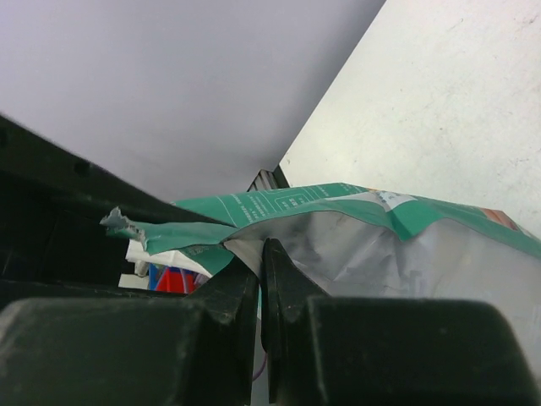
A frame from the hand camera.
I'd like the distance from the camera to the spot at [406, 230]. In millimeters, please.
206 mm

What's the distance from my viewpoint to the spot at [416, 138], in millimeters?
472 mm

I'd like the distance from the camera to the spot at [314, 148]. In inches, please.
26.7 in

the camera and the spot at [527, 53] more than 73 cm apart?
No

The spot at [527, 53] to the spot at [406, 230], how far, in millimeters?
325 mm

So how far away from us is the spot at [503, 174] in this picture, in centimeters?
36.1 cm

